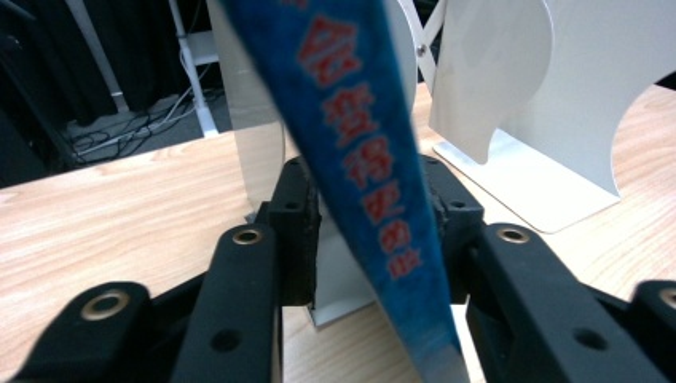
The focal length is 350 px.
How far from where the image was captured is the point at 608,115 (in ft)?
0.881

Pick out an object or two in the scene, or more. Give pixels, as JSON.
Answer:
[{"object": "book", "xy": [359, 160]}]

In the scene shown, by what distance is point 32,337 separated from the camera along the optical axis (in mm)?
201

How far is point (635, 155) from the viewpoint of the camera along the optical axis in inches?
12.99

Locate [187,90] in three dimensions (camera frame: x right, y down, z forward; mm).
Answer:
(-899, -605, 2052)

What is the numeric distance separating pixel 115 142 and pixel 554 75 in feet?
6.431

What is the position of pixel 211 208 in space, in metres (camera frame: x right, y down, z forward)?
(-0.105, 0.014, 0.285)

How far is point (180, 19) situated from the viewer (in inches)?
63.98

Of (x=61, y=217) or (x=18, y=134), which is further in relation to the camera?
(x=18, y=134)

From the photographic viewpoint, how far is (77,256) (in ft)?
0.813

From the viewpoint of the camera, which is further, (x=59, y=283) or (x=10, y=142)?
(x=10, y=142)

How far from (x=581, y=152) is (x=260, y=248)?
1.051ft

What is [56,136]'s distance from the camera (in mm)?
1284

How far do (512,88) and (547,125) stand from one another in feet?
0.323

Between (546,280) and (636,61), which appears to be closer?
(546,280)

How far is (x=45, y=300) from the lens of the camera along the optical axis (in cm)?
22.0

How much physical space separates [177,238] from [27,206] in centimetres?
14.9

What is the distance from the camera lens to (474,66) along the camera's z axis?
0.895 ft
